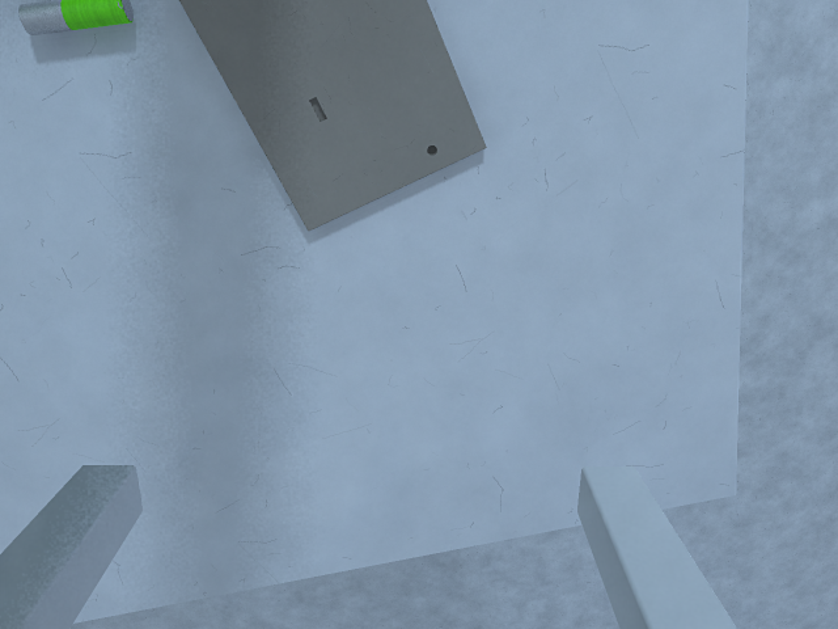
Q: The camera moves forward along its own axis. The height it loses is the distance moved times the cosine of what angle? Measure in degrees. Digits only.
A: 26
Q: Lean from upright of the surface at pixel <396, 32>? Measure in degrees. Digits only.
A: 90
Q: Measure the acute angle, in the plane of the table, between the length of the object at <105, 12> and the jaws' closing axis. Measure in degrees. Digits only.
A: 7
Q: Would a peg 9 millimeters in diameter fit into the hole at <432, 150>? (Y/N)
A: N.
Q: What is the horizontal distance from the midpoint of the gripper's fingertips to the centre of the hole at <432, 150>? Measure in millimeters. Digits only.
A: 37
